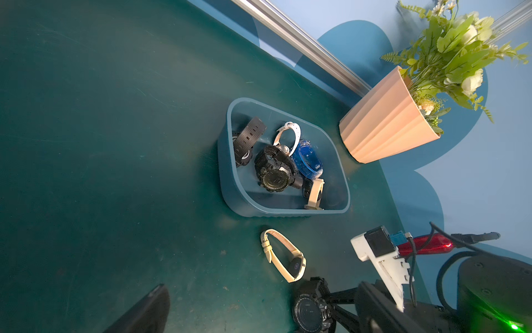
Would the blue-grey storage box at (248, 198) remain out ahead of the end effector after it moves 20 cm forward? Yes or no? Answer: No.
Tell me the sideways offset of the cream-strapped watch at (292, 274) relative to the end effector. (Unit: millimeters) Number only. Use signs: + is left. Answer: -42
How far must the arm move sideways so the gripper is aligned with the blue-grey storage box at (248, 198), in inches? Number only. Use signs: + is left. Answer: +0.7
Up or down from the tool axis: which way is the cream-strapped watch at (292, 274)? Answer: down
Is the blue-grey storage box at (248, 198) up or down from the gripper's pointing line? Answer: down
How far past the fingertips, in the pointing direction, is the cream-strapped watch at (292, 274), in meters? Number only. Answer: 0.113
